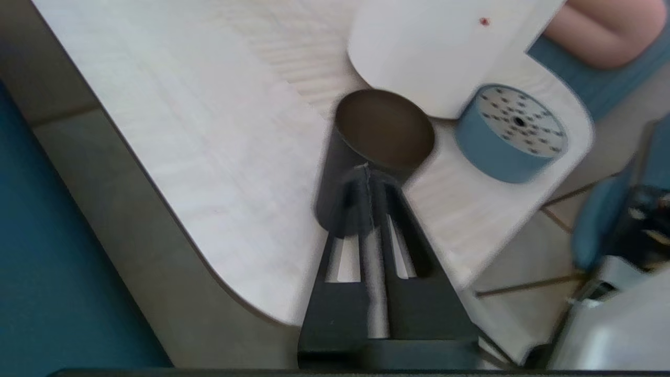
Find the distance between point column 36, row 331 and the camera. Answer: 0.480 m
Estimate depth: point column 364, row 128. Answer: 0.281 m
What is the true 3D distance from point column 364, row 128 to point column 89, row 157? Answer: 1.391 m
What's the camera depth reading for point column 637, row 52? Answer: 1.044 m
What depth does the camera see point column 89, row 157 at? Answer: 1.287 m
